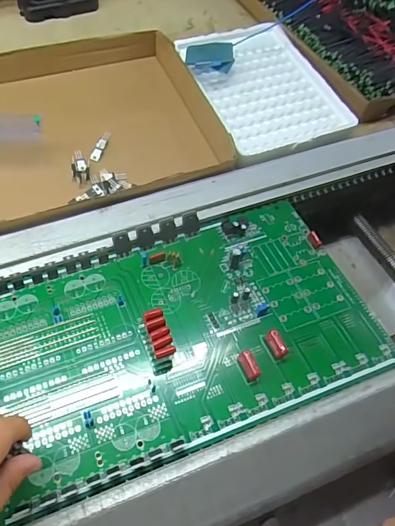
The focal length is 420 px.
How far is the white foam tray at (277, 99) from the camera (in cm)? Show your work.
Edge pixels: (174, 42), (357, 123)
Real span ≈ 24.0 cm
Span in the image = sqrt((357 - 174)^2 + (123 - 42)^2) = 200 px
Depth = focal length * real span / span in the image = 420 * 24.0 / 200 = 50.4 cm
